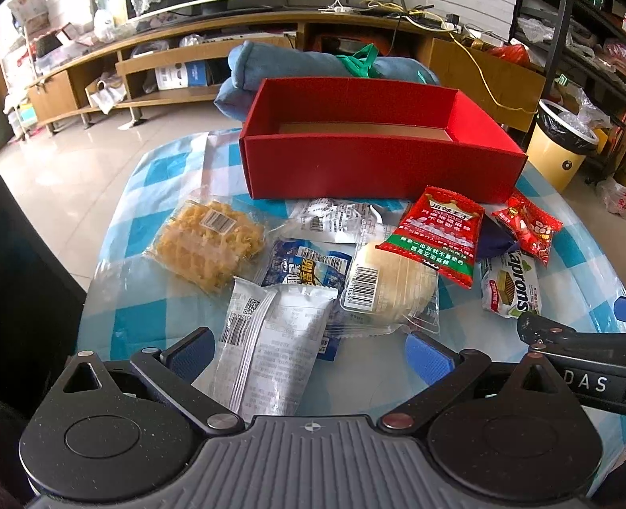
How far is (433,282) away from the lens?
17.8 cm

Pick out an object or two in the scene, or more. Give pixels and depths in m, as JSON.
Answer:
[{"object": "empty red box", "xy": [376, 171], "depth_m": 0.256}, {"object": "white packet", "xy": [269, 347], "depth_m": 0.162}]

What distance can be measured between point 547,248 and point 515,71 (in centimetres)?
81.1

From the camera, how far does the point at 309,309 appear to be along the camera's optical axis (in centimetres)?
17.4

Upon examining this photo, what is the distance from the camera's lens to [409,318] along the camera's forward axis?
0.170m

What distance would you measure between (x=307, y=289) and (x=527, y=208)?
26.5cm

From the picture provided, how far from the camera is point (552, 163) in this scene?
700 millimetres

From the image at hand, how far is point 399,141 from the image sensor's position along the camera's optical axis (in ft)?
0.762

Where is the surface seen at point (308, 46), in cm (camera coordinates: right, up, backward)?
(-1.3, 64.6, -76.2)

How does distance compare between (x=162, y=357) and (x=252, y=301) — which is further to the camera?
(x=252, y=301)

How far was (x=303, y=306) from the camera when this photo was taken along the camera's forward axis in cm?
17.6

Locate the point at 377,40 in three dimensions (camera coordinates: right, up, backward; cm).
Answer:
(20.3, 68.2, -74.9)

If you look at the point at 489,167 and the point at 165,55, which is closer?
the point at 489,167

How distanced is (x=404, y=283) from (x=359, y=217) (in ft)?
0.281

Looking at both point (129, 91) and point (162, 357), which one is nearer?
point (162, 357)

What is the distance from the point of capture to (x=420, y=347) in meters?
0.117

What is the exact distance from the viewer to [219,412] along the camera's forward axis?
0.205ft

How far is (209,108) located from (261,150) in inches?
38.91
